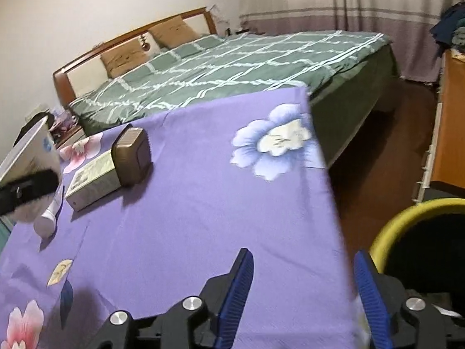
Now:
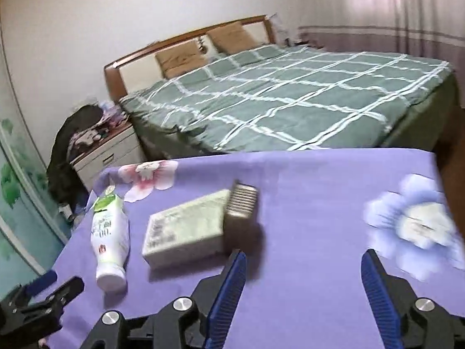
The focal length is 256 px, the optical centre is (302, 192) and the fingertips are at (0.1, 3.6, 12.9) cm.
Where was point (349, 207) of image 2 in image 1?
[223, 137]
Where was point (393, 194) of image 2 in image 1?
[261, 121]
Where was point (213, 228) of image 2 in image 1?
[112, 165]
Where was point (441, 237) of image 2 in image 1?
[296, 144]
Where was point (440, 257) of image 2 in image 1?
[291, 160]
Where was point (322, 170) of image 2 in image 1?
[208, 114]
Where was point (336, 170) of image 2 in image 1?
[219, 112]
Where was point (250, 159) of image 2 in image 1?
[155, 118]
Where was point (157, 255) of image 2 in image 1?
[75, 194]
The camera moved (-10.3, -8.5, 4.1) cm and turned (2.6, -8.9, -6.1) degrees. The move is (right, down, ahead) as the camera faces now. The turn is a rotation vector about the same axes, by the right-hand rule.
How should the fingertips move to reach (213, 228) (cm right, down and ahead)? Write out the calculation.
Match in image 1: (112, 165)
Lens distortion: too large to triangulate
Depth by eye ~ 26.0 cm
Right of the camera ~ -9.6 cm
Down from the camera ~ 3.8 cm
From the fingertips = (right, down, depth) - fingertips = (-9.6, 3.8, 26.0) - (0.1, 3.6, 12.9) = (-9.7, 0.2, 13.1) cm
Would closing now pinch that exact spot? no
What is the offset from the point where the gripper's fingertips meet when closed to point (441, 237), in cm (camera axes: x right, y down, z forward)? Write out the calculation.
Match in image 1: (296, 144)
Lens distortion: too large to triangulate
Depth by eye ~ 23.7 cm
Right of the camera ~ 14.6 cm
Down from the camera ~ 4.8 cm
From the fingertips = (right, down, depth) - fingertips = (14.6, 4.8, 23.7) - (0.1, 3.6, 12.9) = (14.5, 1.2, 10.8) cm
Would closing now pinch that exact spot? no
